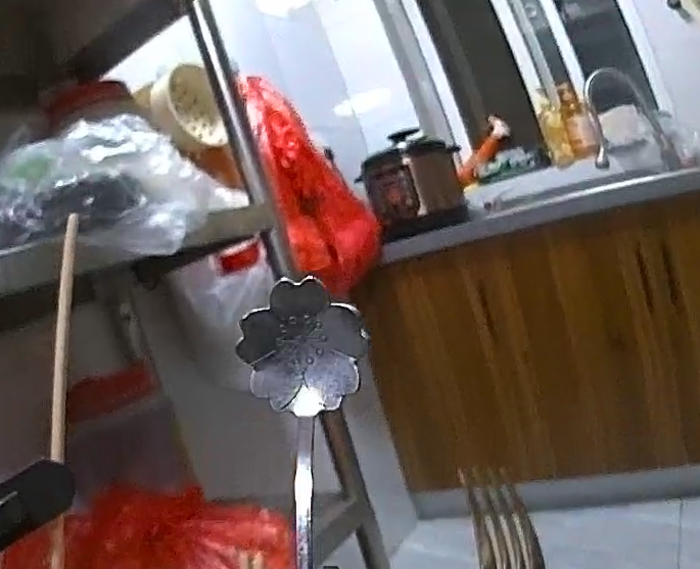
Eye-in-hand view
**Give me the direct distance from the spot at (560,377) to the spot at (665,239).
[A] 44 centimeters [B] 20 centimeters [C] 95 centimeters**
A

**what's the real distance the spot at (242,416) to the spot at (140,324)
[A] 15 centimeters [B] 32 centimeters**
B

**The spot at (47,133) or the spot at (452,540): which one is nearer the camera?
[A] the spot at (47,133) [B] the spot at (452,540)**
A

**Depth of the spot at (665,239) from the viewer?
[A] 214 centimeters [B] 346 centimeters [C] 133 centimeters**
C

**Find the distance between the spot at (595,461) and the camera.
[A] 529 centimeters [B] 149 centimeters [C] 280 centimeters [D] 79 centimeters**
B

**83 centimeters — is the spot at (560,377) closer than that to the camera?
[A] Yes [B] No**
B

